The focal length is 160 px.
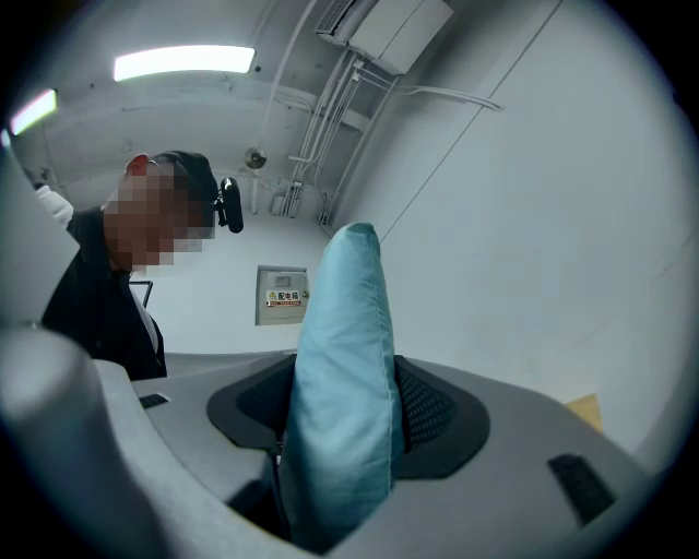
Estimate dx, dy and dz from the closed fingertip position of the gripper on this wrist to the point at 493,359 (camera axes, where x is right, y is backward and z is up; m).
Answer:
(0.712, -0.511, -0.356)

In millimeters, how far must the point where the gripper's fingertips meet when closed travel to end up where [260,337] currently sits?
1227

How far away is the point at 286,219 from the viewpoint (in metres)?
1.896

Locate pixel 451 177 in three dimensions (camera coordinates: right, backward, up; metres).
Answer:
(0.605, -0.813, 0.605)

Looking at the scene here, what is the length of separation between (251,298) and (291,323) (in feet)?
1.244

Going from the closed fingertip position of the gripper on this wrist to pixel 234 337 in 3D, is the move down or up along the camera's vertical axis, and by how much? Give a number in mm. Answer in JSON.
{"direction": "down", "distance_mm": 375}

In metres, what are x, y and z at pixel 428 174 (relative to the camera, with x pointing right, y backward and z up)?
(0.526, -0.952, 0.704)

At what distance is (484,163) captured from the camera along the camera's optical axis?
62.8 centimetres

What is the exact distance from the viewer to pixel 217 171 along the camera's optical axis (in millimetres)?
1246

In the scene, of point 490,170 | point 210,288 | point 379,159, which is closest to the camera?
point 490,170

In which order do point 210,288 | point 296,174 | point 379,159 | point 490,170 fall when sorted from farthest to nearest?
point 296,174, point 379,159, point 210,288, point 490,170

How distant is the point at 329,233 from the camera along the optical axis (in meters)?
2.086

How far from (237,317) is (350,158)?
1853 mm

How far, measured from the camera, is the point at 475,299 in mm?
732

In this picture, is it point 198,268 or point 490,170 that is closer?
point 490,170

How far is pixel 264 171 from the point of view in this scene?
152.6 cm

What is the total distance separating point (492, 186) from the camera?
24.39 inches

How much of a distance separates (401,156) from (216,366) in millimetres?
2163

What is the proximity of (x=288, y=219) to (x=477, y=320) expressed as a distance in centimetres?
208.2

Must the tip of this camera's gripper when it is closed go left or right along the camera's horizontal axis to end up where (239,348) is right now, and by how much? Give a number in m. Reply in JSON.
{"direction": "left", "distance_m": 0.765}

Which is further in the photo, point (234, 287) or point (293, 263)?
point (293, 263)

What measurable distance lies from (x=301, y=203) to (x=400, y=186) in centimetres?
121.6

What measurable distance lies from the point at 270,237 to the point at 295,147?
103.8 centimetres

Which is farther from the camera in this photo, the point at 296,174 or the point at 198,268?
the point at 296,174

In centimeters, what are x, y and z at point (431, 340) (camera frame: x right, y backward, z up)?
(51.1, -94.6, -39.6)

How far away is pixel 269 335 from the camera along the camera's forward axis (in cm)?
110.8

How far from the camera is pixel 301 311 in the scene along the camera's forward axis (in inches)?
54.02
